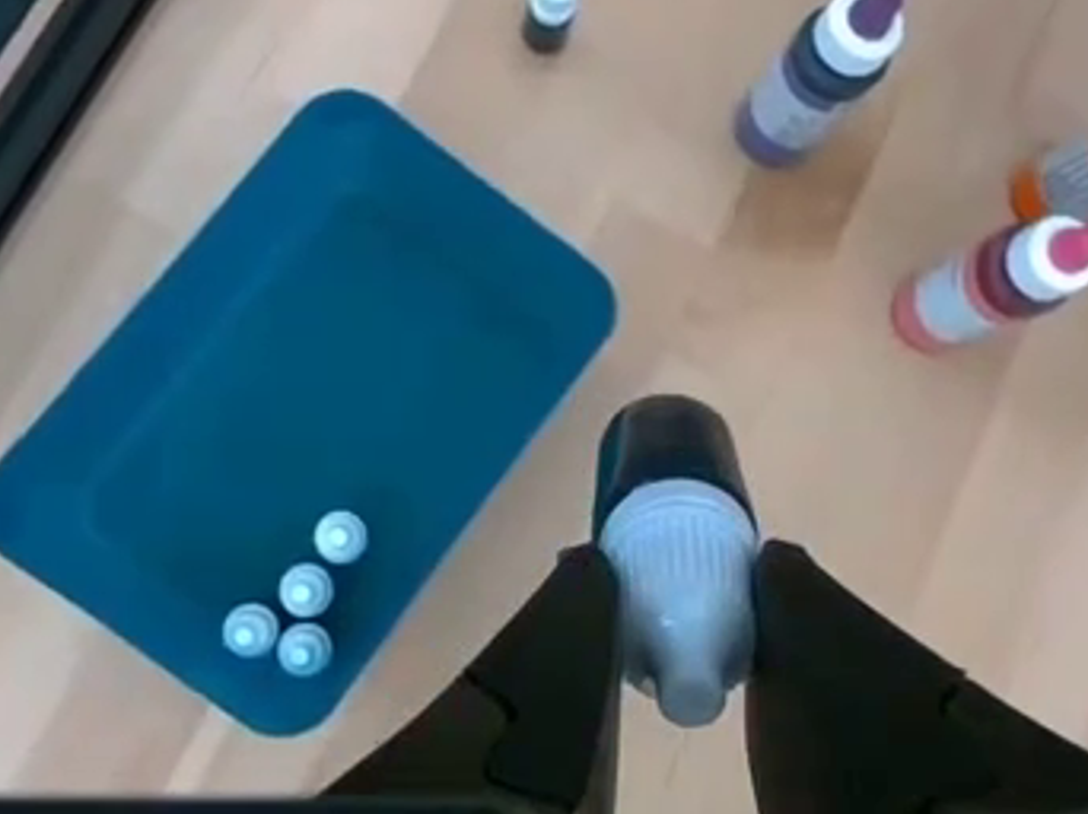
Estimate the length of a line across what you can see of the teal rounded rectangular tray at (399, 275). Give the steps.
True size ~ 19.3 cm
Edges: (124, 641), (472, 171)
Apparent size = sqrt((472 - 124)**2 + (641 - 171)**2) = 585 px
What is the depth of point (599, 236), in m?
0.428
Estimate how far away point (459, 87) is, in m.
0.424
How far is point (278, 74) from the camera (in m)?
0.411
